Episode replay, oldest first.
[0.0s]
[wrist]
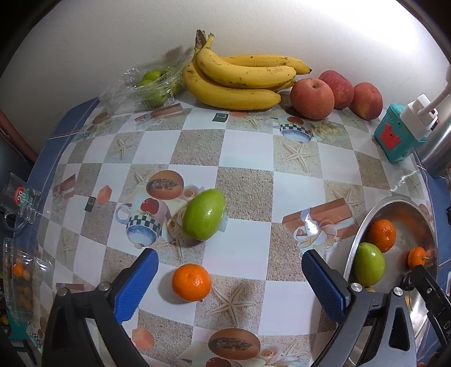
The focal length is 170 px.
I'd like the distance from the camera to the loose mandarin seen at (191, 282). Around 5.3 in
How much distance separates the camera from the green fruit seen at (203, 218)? Around 6.1 in
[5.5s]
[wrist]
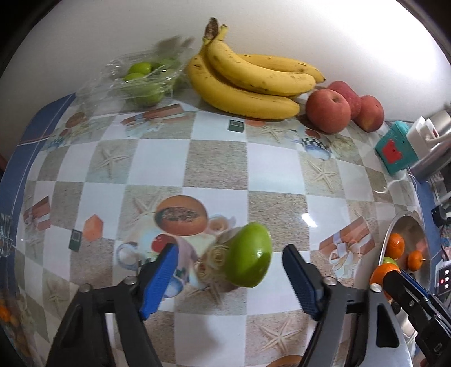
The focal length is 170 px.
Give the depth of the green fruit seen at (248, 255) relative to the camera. Around 4.9 in
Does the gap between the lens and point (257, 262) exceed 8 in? No
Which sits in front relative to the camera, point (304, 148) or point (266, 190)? Point (266, 190)
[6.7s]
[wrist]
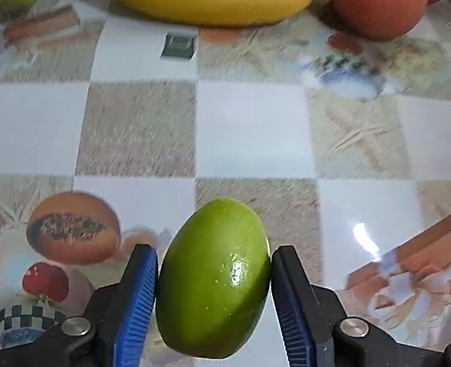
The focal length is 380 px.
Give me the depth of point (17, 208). Around 7.5 in
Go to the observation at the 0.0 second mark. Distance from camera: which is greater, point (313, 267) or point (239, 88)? Point (239, 88)
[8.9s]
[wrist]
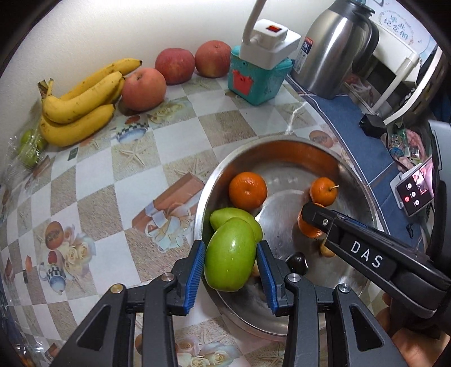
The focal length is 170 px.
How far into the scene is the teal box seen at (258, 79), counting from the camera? Around 8.0 in
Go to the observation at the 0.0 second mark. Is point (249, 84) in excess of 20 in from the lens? No
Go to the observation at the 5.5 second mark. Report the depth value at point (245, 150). Around 7.7 in
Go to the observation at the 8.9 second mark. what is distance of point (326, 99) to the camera Around 12.1 in
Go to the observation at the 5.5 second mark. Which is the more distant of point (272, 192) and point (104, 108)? Point (104, 108)
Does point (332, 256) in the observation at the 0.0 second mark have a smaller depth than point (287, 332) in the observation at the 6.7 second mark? No
